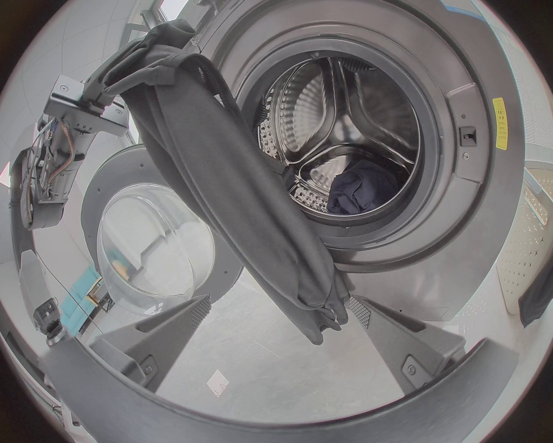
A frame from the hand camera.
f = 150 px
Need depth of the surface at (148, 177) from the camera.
~23.9 cm.
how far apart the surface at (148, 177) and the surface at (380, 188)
~51.3 cm.
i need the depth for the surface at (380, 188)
~30.7 cm.
